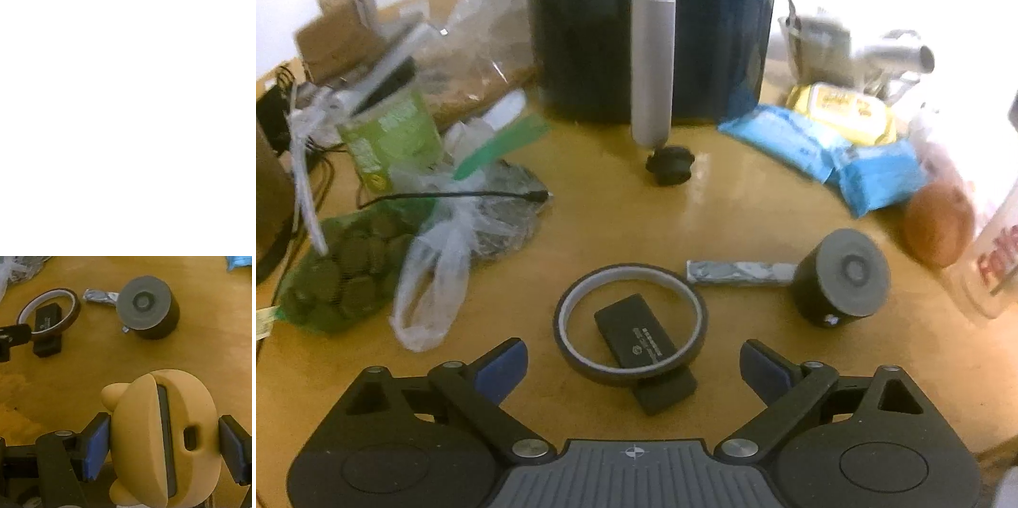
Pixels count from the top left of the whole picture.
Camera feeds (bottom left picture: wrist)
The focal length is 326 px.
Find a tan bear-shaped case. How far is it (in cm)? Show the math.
Location: (165, 432)
Opposite edges: (111, 444), (218, 435)
Span in pixels = sqrt((218 - 111)**2 + (444 - 435)**2) = 107 px
True span ~ 4.3 cm
Distance = focal length * true span / span in pixels = 326 * 4.3 / 107 = 13.1 cm
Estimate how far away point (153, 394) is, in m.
0.125
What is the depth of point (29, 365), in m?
0.370
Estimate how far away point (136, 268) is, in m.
0.409
